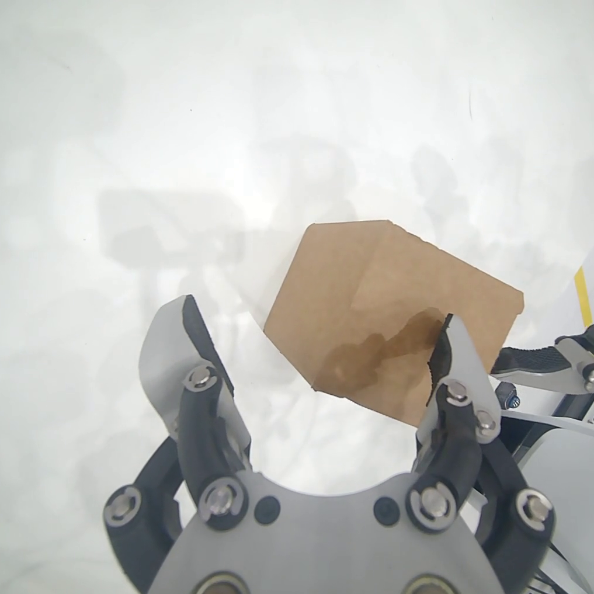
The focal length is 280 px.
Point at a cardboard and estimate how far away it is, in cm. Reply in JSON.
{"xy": [363, 302], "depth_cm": 11.9}
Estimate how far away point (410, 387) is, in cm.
13.5
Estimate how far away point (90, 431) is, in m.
0.15
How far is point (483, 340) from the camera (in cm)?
13.3
